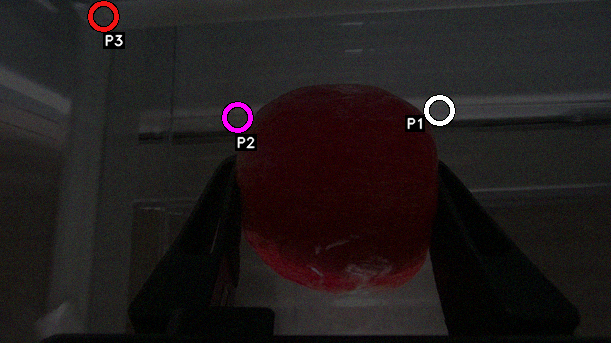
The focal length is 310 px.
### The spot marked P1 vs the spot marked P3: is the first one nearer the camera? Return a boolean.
False

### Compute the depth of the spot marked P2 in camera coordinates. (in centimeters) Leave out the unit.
29.5

